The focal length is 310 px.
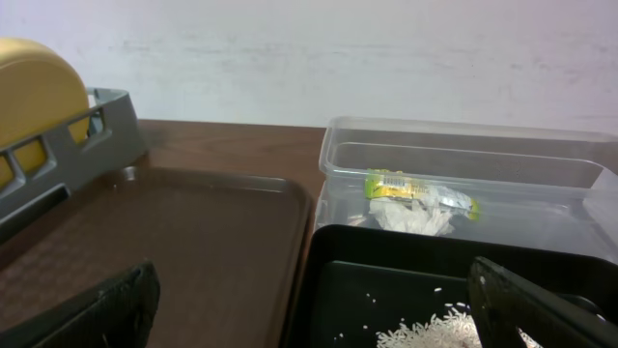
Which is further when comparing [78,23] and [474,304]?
[78,23]

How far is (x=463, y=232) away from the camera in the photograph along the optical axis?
35.0 centimetres

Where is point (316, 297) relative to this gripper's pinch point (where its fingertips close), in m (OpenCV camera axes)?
(0.009, 0.079, 0.190)

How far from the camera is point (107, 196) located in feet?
1.358

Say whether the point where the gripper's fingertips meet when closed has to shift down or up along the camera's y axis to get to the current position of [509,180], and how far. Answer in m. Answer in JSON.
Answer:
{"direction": "up", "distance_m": 0.025}

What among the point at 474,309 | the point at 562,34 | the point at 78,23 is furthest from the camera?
the point at 78,23

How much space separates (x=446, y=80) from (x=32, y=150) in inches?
23.96

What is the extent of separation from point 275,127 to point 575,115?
0.548 m

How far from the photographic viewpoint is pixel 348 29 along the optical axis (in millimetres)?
529

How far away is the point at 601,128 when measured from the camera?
1.848 feet

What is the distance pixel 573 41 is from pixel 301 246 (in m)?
0.545

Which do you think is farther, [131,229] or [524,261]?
[131,229]

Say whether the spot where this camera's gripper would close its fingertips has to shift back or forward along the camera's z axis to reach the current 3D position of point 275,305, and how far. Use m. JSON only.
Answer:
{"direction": "forward", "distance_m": 0.182}

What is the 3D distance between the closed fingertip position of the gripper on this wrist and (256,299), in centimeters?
20.9

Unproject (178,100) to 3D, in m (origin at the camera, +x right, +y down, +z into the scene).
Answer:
(-0.257, -0.146, 0.629)

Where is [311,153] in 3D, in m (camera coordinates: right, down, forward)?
(0.009, -0.033, 0.533)

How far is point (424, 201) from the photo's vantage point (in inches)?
14.01

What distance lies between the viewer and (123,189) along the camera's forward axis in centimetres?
42.8

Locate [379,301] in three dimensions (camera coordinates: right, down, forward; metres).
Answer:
(0.067, 0.116, 0.283)

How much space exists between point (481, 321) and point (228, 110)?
1.978 feet

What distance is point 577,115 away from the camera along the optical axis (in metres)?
0.557

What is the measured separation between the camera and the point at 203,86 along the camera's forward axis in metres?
0.608

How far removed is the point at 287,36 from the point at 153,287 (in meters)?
0.527

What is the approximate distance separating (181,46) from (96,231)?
371mm

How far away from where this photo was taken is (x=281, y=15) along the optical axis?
529 millimetres

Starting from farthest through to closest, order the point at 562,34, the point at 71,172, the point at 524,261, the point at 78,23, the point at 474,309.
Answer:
the point at 78,23, the point at 562,34, the point at 71,172, the point at 524,261, the point at 474,309
